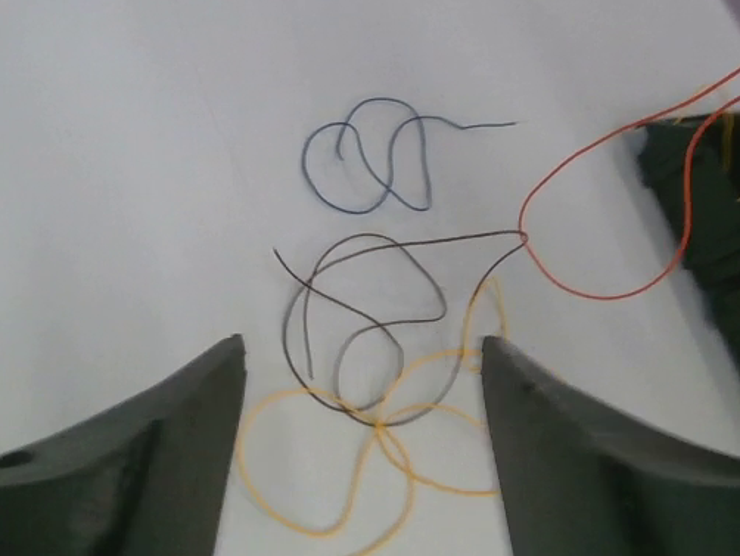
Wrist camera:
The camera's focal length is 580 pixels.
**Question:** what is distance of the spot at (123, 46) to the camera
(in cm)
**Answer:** 46.4

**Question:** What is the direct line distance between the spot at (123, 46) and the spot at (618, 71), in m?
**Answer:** 0.496

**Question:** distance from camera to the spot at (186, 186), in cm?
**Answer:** 43.5

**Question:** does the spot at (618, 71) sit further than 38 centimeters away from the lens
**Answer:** yes

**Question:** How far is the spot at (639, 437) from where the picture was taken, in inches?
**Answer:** 3.2

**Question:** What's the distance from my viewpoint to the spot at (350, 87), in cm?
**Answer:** 51.2

